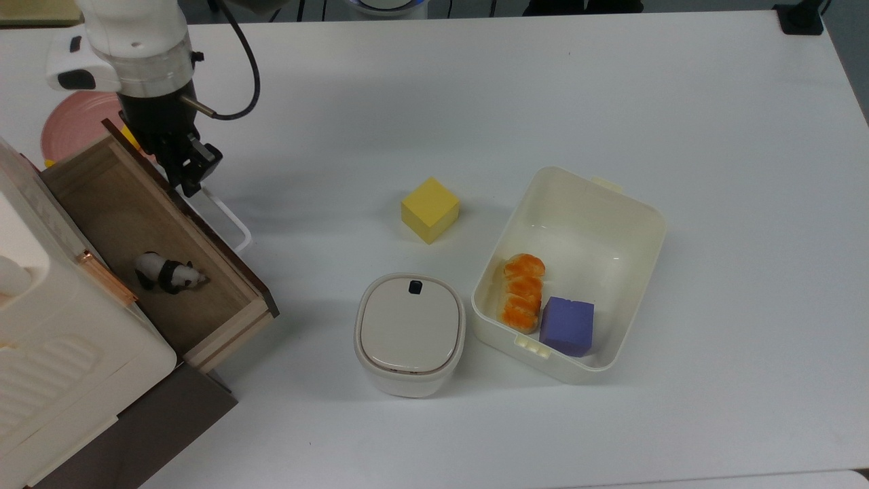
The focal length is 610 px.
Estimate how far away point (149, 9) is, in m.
0.511
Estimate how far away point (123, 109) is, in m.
0.613
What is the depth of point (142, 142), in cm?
70.4
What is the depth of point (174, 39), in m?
0.553
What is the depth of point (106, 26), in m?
0.515
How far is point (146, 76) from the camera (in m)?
0.559
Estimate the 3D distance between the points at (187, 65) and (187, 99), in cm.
4.3
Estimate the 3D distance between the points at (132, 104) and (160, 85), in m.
0.045
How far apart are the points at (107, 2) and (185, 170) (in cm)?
23.5
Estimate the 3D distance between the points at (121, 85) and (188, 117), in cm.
7.7
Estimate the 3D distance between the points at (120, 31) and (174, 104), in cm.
9.7
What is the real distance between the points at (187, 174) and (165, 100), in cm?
12.5
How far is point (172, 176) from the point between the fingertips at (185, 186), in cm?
2.0
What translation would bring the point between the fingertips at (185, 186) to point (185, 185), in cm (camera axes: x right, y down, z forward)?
1.1, 0.2, -2.6
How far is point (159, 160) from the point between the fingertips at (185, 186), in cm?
5.1
